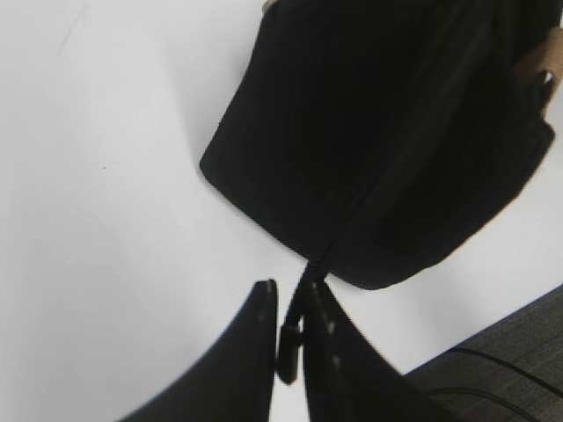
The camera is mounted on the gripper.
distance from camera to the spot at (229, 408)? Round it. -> 6 cm
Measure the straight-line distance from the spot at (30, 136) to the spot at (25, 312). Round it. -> 11 cm
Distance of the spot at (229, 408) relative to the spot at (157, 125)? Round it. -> 26 cm
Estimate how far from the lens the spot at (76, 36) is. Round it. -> 31 cm
